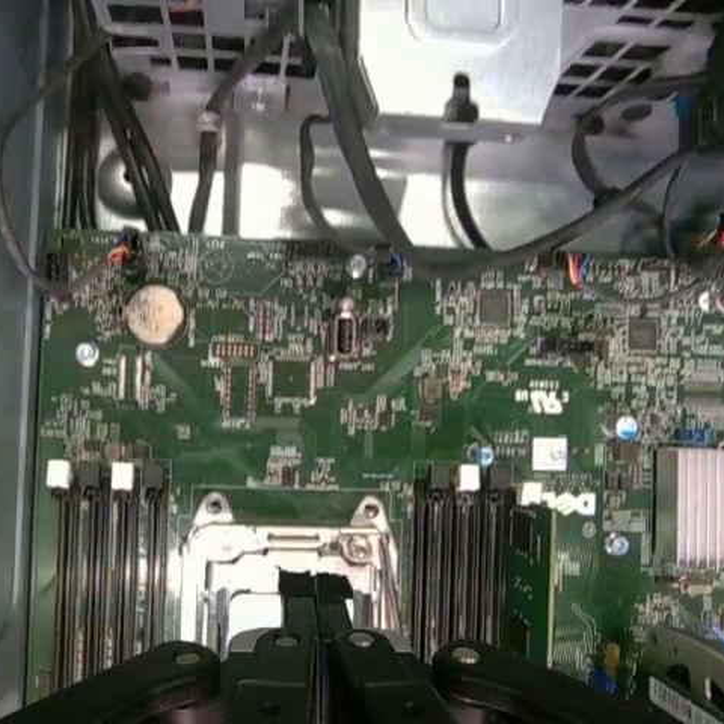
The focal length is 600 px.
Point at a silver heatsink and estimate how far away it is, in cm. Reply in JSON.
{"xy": [711, 506], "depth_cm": 21.1}
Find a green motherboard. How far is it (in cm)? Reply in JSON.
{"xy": [296, 379], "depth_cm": 21.6}
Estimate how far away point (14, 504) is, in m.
0.198
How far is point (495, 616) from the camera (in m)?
0.214
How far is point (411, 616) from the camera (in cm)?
21.4
